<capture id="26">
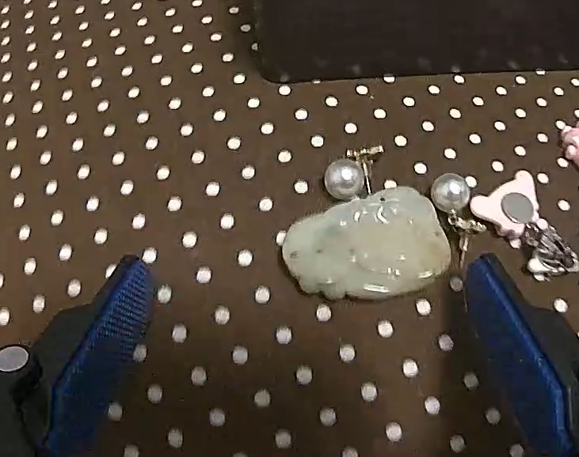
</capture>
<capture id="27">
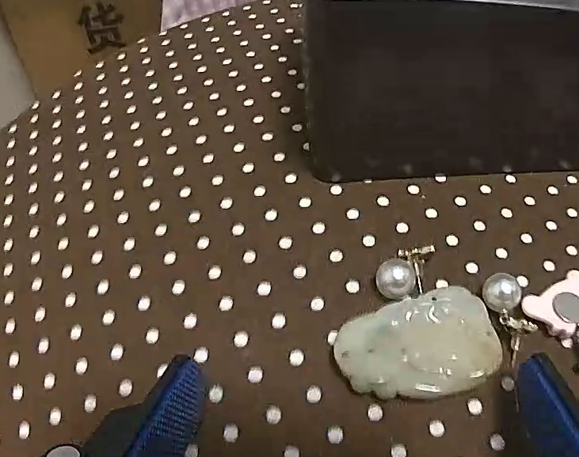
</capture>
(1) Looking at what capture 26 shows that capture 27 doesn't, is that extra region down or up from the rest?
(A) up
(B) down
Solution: B
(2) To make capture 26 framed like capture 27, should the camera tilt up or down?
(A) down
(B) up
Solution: B
